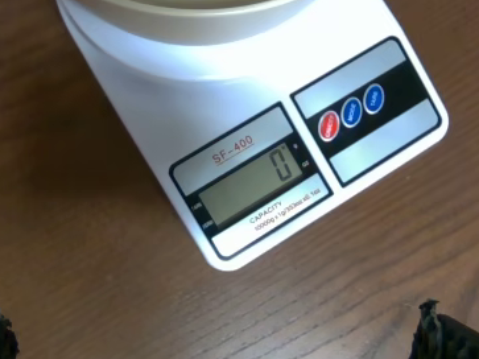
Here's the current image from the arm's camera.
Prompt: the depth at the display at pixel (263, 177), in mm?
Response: 216 mm

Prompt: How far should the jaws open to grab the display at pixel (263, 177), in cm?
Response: 1.9 cm

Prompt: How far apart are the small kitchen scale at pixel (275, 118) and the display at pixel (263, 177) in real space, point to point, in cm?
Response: 3.1 cm

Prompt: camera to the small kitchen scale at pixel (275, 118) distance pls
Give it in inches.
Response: 8.5 in

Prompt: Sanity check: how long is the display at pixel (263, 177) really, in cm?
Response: 5.1 cm

